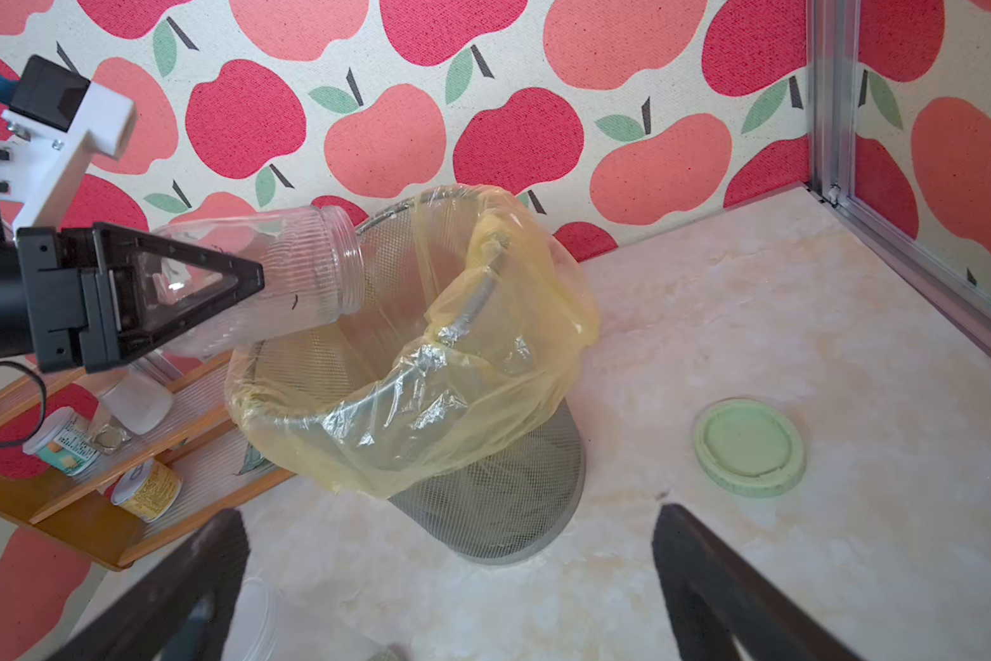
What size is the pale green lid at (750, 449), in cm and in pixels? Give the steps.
True size: about 8.5 cm
Endpoints: (750, 398), (750, 497)
Apparent size = 497 - 398 = 99 px
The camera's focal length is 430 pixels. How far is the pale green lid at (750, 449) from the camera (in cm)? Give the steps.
Distance from the camera = focal length * true size / apparent size = 430 * 8.5 / 99 = 36.9 cm
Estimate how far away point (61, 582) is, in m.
0.69
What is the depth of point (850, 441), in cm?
34.3
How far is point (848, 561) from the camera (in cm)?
29.7
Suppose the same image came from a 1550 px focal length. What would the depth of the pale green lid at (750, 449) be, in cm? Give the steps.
Distance from the camera = focal length * true size / apparent size = 1550 * 8.5 / 99 = 133.1 cm
